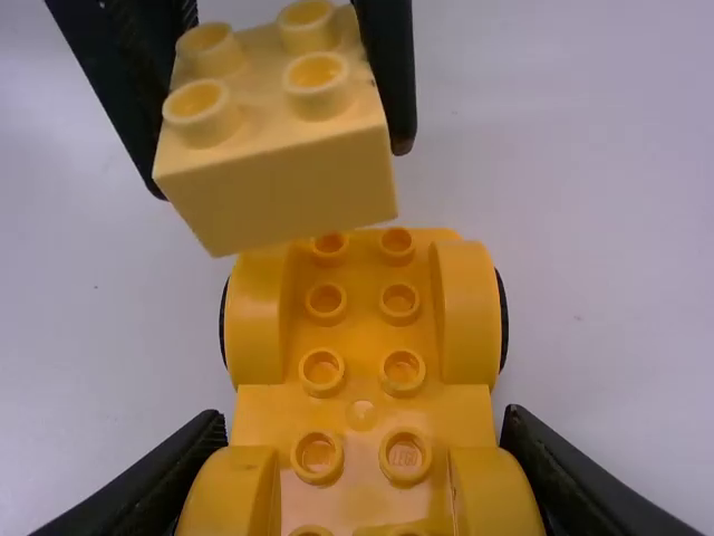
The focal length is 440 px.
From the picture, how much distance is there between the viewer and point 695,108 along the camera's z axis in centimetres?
15.9

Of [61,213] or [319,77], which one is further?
[61,213]

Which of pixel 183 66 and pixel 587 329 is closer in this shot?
pixel 183 66

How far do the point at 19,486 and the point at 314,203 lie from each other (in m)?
0.103

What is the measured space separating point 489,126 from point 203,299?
11.7 cm

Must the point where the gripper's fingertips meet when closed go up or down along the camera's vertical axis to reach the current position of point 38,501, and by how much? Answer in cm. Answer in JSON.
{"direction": "down", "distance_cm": 1.8}

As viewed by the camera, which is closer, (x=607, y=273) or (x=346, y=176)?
(x=346, y=176)

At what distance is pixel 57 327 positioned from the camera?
0.418 ft

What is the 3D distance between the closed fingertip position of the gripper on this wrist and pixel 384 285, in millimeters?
33

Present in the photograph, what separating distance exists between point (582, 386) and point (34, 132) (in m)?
0.224

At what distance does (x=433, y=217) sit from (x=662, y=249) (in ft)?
0.219

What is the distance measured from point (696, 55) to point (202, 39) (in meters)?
0.201

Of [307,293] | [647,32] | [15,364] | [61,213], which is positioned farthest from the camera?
[647,32]

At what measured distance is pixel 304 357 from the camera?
0.289 feet

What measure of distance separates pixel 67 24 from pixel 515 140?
138 mm

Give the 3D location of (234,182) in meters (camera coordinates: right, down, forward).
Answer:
(-0.017, -0.013, 0.061)

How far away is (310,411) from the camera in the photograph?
86 mm

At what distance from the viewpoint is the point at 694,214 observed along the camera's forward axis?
0.132 meters

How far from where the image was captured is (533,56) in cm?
18.5

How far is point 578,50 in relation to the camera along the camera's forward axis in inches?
7.26

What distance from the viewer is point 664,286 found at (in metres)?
0.119

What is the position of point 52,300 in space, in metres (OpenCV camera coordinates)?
(-0.094, 0.009, 0.133)

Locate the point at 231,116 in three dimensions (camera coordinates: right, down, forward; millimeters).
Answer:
(-17, -21, 59)

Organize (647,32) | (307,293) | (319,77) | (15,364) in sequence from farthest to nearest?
(647,32) → (15,364) → (307,293) → (319,77)

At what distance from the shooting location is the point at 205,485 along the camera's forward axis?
70 mm

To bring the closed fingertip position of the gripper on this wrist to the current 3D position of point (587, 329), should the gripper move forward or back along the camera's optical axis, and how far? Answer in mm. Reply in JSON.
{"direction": "forward", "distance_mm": 19}

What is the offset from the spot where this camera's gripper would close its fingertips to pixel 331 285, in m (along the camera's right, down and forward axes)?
(-0.007, -0.032, 0.002)
